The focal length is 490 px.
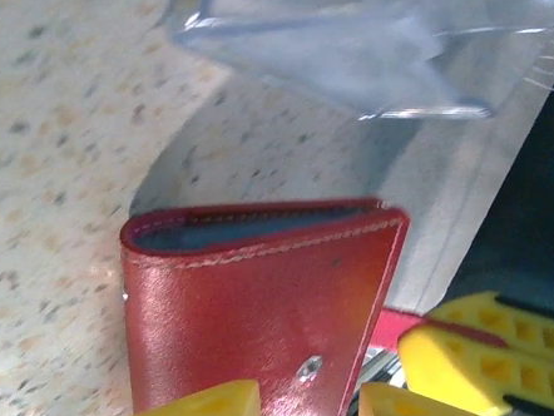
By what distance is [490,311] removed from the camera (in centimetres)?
17.6

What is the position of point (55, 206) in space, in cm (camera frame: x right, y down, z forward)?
(-4.3, 0.0, 9.6)

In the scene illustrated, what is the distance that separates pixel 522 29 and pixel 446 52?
5.62 inches

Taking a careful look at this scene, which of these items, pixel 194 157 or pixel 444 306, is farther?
pixel 444 306

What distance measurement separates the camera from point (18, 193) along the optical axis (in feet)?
0.292

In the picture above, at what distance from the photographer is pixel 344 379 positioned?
0.163 m

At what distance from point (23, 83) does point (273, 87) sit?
0.069m

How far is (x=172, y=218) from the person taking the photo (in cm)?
11.9

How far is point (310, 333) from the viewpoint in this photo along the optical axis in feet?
0.454

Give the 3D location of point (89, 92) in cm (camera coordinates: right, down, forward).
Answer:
(-3.4, -2.1, 9.1)

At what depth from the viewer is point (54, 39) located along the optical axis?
0.082 metres

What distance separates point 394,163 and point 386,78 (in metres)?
0.062

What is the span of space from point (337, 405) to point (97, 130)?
0.417 feet

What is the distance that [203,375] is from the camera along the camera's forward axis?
0.418 ft

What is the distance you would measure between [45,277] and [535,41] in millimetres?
408

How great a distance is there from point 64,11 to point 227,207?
5.9 centimetres

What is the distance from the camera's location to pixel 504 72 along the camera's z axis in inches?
13.53

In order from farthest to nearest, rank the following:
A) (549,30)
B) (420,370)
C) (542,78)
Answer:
(542,78) → (549,30) → (420,370)

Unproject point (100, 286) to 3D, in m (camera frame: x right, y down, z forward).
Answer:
(-0.041, 0.018, 0.116)

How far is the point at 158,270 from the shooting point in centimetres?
10.4

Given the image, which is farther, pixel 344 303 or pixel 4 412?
pixel 344 303

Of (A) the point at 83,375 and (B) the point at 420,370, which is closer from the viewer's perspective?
(A) the point at 83,375

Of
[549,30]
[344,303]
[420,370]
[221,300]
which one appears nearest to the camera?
[221,300]
